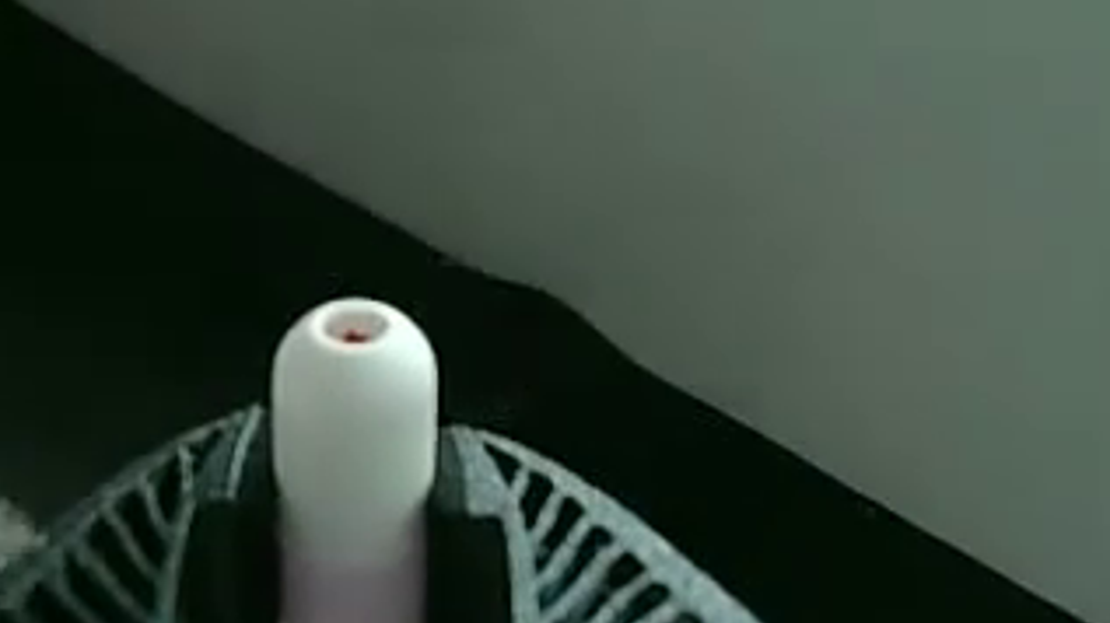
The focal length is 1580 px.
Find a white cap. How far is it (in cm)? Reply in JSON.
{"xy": [351, 372], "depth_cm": 11.8}
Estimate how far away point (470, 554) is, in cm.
11.9
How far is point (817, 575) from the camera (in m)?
0.485
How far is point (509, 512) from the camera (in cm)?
11.9
